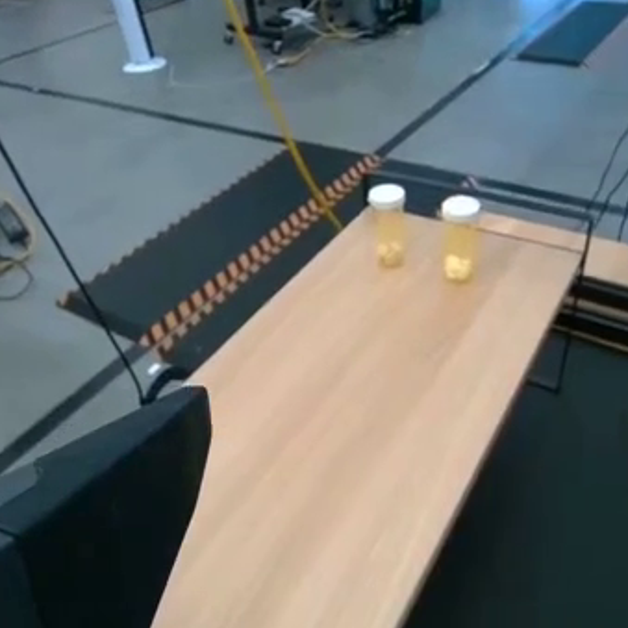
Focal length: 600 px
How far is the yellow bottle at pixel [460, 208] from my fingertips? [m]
roughly 0.345 m

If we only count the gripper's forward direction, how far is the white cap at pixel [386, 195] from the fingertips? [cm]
roughly 35.6 cm

